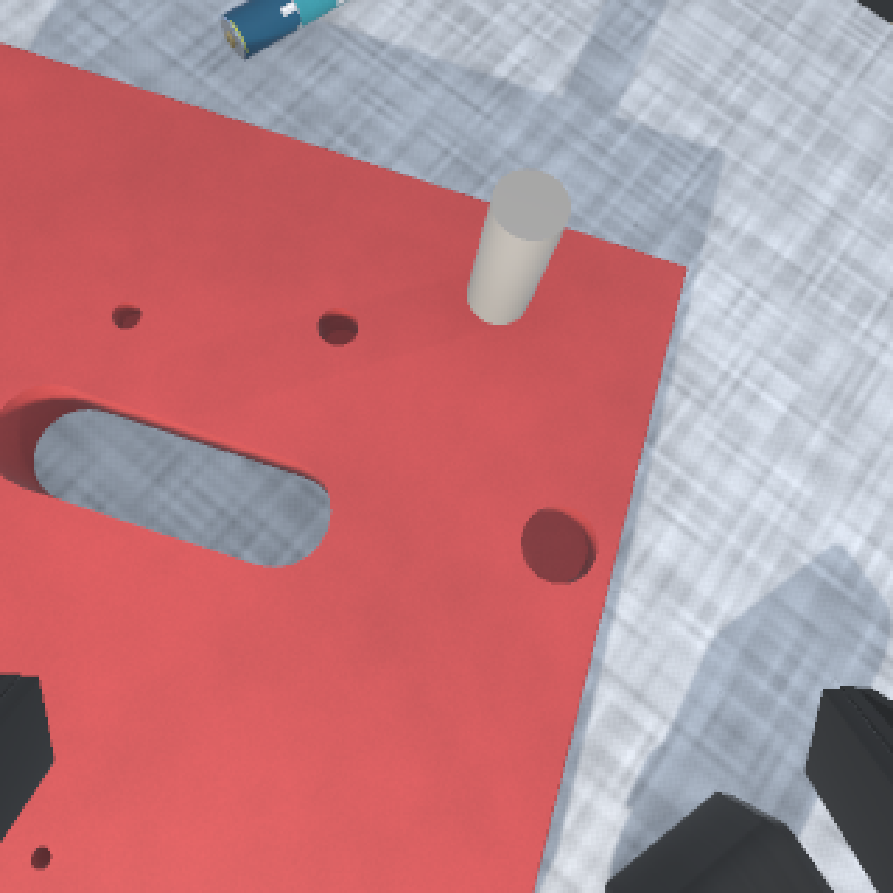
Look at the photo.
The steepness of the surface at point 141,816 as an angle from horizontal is 0 deg.
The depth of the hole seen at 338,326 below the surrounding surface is 0.016 m.
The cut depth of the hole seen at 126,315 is 0.008 m.
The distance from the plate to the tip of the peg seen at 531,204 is 0.047 m.
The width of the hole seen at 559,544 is 0.020 m.
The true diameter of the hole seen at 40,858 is 0.004 m.
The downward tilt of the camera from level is 77 deg.
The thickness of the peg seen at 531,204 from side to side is 0.017 m.
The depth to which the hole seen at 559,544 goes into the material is 0.010 m.
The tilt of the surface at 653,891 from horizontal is 90 deg.
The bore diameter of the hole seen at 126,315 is 0.008 m.
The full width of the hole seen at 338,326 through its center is 0.011 m.
